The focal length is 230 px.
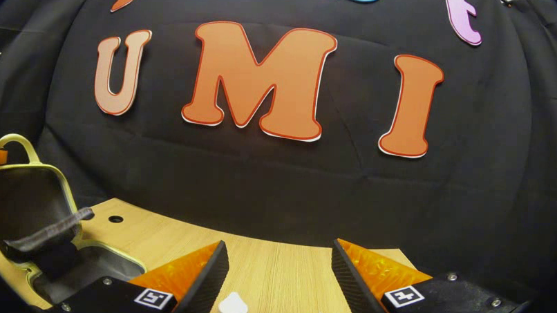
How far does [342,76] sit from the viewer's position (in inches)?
17.74

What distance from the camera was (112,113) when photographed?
522 millimetres

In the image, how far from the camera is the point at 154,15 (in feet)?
1.484

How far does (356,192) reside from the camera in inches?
20.94

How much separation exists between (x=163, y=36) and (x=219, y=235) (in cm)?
67.0

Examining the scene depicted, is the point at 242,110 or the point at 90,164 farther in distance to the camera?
the point at 90,164

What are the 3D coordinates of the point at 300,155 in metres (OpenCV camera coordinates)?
(0.051, -0.003, 0.512)

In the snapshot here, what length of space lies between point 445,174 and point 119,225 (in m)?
0.953

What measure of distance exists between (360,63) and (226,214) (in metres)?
0.562

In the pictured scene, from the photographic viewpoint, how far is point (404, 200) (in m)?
0.527

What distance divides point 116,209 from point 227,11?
761 mm

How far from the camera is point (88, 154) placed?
0.572 m

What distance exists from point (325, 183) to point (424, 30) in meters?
0.543

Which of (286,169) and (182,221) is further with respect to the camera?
(182,221)

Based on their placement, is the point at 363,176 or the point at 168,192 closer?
the point at 363,176

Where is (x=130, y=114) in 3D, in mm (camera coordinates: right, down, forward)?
(-423, -132, 522)

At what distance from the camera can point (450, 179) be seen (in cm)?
49.0

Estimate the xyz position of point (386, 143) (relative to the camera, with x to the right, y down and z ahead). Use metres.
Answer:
(0.258, -0.033, 0.484)

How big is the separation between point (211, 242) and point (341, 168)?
1.371ft

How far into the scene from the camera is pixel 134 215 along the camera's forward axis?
582 millimetres

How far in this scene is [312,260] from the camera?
0.548 m
